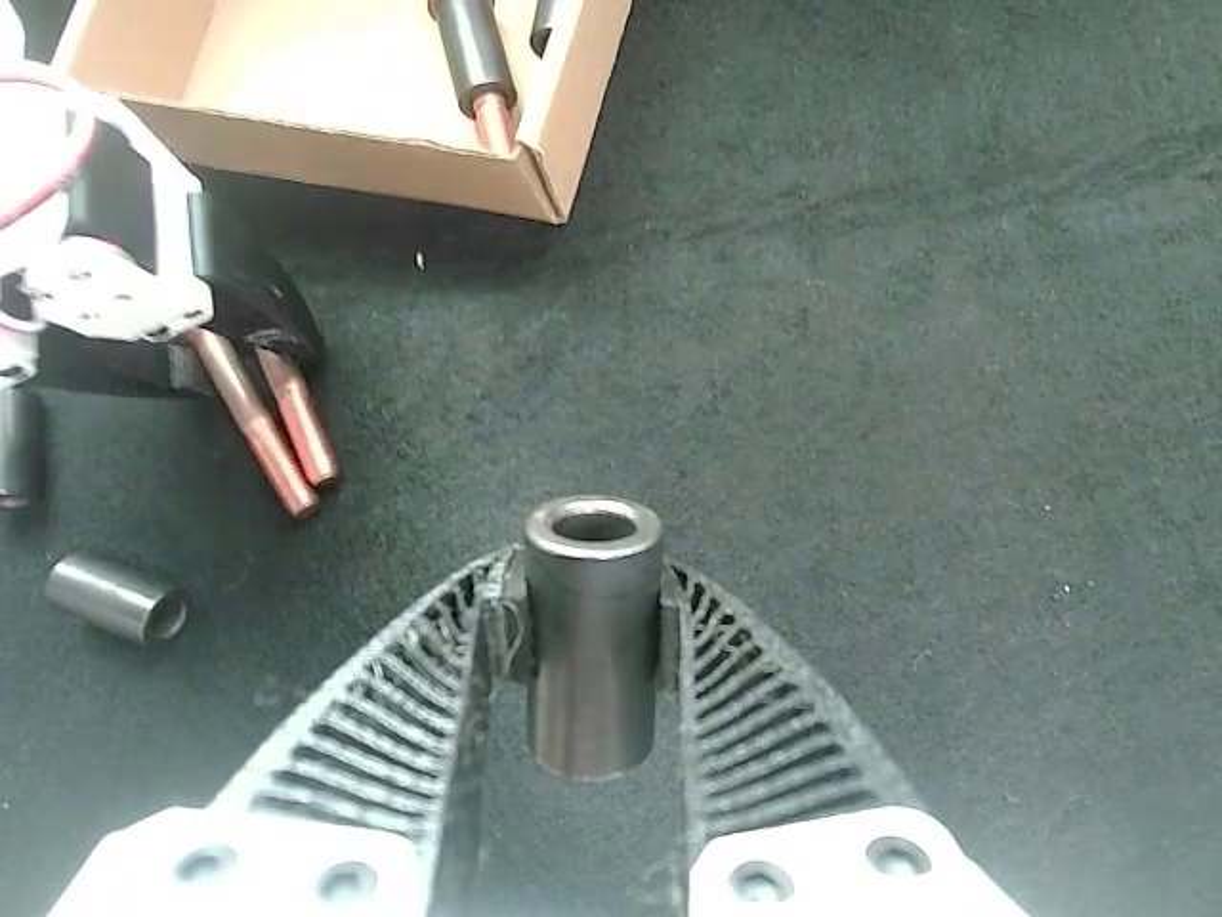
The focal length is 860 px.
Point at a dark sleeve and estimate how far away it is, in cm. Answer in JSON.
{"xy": [592, 639], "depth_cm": 12.3}
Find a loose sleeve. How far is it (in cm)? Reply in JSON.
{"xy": [115, 597], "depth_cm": 24.5}
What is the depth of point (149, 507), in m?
0.269
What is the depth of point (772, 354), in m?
0.242
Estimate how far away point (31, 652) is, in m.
0.264
